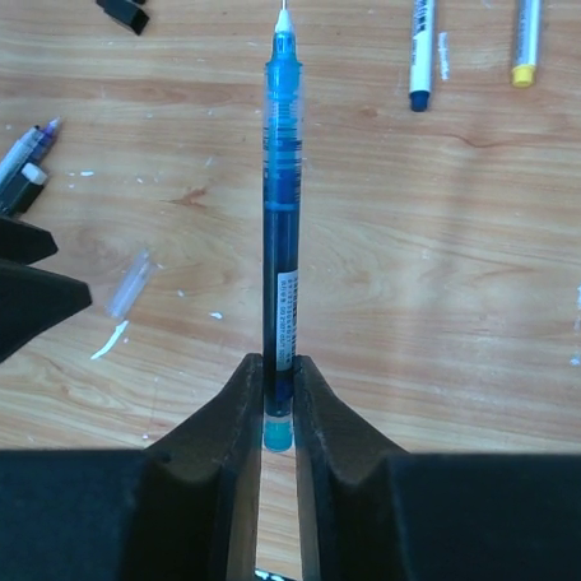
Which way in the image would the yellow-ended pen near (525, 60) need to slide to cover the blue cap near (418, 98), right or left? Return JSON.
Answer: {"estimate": "left"}
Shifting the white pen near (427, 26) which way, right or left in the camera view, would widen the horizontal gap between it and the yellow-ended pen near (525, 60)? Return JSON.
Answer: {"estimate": "left"}
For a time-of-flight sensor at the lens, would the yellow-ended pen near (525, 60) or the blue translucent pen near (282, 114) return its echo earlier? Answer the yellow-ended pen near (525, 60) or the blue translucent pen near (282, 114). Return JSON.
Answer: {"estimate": "the blue translucent pen"}
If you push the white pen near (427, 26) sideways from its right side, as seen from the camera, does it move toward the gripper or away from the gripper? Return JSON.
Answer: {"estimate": "toward the gripper"}
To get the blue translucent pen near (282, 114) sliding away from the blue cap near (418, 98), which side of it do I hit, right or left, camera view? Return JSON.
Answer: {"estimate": "right"}
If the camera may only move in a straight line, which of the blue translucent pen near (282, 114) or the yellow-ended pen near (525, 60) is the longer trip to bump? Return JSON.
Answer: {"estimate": "the yellow-ended pen"}
